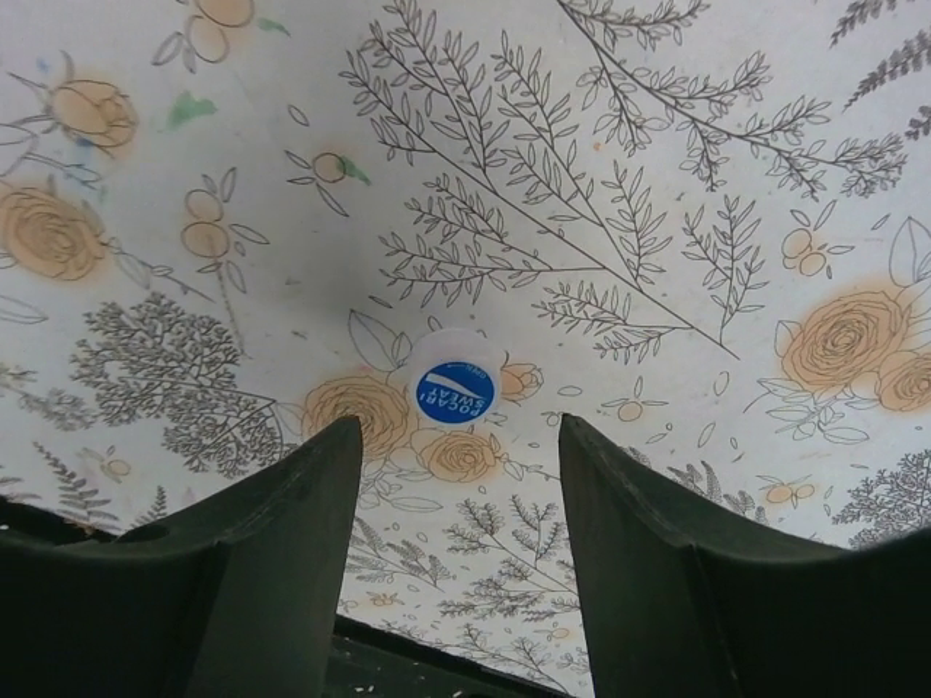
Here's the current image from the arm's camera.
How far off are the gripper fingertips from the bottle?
The bottle is 1 in away.
